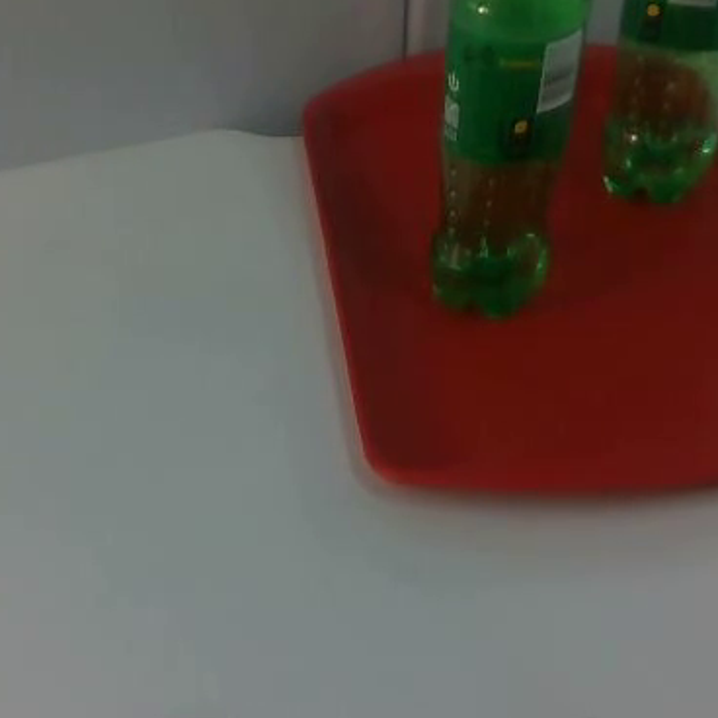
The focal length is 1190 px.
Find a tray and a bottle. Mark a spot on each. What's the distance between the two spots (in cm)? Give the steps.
Tray: at (693, 350), depth ≈ 60.6 cm
Bottle: at (516, 34), depth ≈ 51.4 cm
Difference in the image plane ≈ 16.6 cm
Depth difference = 60.6 - 51.4 = 9.2 cm
Total distance = √(difference in the image plane² + depth difference²) = √(16.6² + 9.2²) = 19.0 cm
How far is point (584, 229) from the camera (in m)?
0.681
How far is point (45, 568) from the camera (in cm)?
53.1
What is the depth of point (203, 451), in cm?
57.7
